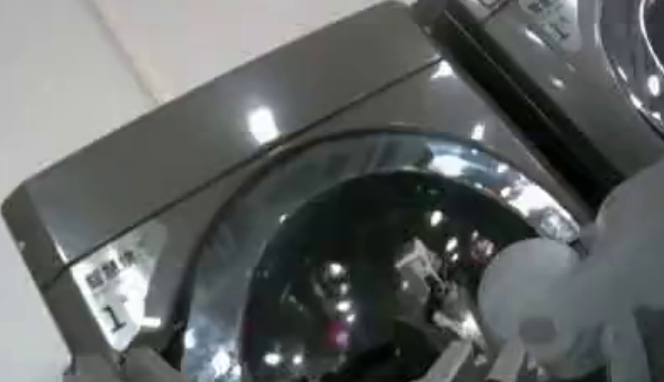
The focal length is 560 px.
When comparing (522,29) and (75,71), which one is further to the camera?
(75,71)

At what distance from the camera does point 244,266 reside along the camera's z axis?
24.84 inches

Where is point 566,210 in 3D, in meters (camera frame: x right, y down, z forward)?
(0.301, 0.026, 0.763)

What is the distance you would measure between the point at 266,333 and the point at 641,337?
18.76 inches

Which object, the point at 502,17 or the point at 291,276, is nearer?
the point at 291,276

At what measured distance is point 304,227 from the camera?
676mm

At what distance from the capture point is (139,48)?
174.8cm

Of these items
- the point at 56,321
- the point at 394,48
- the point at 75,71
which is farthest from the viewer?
the point at 75,71

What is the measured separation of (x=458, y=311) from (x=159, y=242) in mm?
360

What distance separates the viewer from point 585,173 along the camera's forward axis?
87.1cm

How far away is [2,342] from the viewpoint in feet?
4.132

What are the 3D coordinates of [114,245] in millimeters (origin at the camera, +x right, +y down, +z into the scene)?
(-254, 64, 622)

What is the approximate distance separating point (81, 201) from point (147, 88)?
3.744 ft

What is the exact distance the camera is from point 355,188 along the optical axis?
705mm

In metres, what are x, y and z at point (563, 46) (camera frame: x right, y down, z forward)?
(0.357, -0.225, 0.922)

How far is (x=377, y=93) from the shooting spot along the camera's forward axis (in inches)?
31.57

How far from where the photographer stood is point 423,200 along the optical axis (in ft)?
2.441

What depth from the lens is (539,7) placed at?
947mm

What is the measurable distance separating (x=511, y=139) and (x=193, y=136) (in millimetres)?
443

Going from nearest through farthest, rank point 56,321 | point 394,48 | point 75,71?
point 56,321 → point 394,48 → point 75,71

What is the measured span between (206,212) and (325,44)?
334 millimetres

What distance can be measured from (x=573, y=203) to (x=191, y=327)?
525mm
